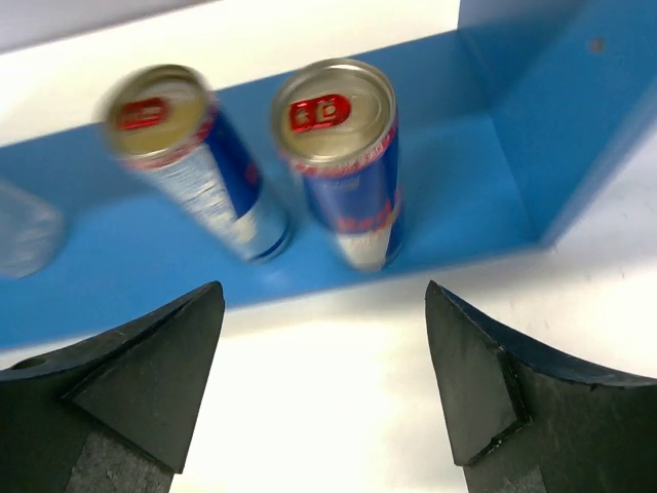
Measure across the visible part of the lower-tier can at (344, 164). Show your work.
True size ≈ 4.4 cm
Edges: (291, 167), (397, 162)
Size in the image = sqrt((397 - 291)^2 + (167 - 162)^2) = 106 px
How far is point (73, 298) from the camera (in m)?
0.304
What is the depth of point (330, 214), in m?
0.188
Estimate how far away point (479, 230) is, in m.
0.268
